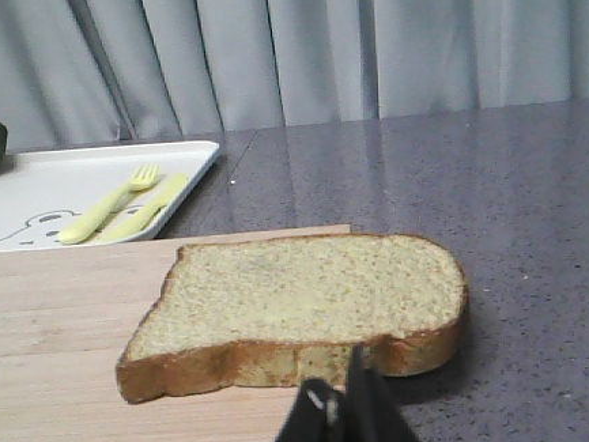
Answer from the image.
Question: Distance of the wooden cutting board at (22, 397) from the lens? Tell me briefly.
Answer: The z-distance from the camera to the wooden cutting board at (22, 397) is 27.8 centimeters.

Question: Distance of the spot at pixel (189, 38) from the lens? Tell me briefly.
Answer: The z-distance from the camera to the spot at pixel (189, 38) is 75.0 centimeters.

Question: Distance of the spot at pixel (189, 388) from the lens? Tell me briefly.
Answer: The z-distance from the camera to the spot at pixel (189, 388) is 26.5 centimeters.

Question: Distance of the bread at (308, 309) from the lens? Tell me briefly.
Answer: The z-distance from the camera to the bread at (308, 309) is 28.4 centimeters.

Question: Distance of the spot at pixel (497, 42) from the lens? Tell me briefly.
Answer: The z-distance from the camera to the spot at pixel (497, 42) is 72.1 centimeters.

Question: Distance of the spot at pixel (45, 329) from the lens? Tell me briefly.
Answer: The z-distance from the camera to the spot at pixel (45, 329) is 33.3 centimeters.

